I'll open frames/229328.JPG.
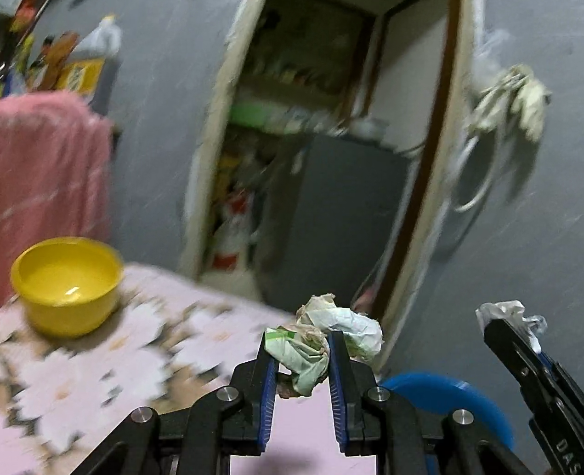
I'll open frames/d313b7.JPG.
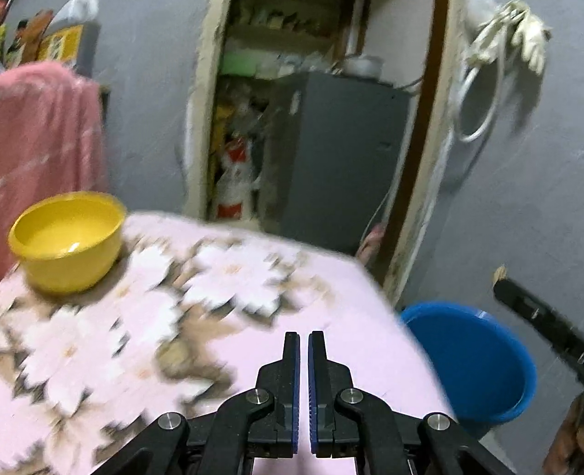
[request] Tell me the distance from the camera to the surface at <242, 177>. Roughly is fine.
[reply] About 1582 millimetres
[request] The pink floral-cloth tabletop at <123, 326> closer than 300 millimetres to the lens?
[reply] Yes
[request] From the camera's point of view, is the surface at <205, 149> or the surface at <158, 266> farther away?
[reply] The surface at <205, 149>
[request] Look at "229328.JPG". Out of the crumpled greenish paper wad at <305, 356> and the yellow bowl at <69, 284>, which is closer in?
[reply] The crumpled greenish paper wad
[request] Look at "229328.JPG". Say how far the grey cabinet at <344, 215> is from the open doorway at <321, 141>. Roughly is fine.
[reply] About 327 millimetres
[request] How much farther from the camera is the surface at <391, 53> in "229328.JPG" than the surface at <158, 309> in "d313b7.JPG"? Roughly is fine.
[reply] 1246 millimetres
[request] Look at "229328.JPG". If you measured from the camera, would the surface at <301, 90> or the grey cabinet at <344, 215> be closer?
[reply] The grey cabinet at <344, 215>
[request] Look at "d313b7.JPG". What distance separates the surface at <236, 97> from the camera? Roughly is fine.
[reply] About 1532 millimetres
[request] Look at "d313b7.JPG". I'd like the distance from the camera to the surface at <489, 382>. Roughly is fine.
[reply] About 378 millimetres
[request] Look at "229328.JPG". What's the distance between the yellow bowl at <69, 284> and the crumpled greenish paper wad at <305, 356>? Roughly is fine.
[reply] About 336 millimetres
